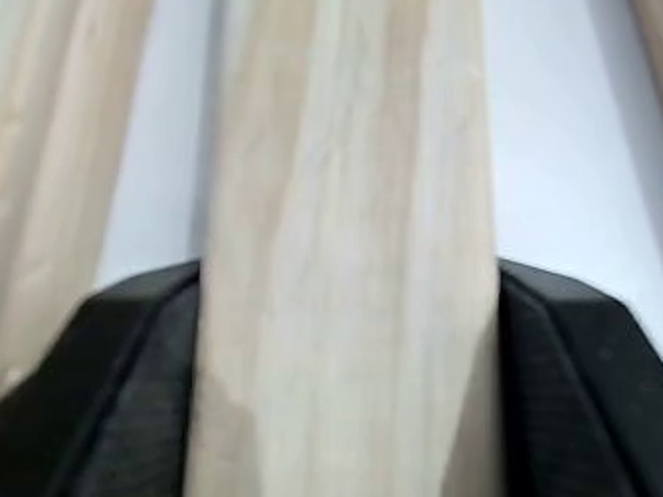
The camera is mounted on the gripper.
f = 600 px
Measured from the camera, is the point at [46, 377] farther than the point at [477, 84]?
No
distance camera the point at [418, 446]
3.0 inches.
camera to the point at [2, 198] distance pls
The camera is 3.6 inches from the point at [2, 198].
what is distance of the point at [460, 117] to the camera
The depth is 3.7 inches.
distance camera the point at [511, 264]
I'd estimate 3.5 inches.
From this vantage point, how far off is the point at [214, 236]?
3.5 inches or so.
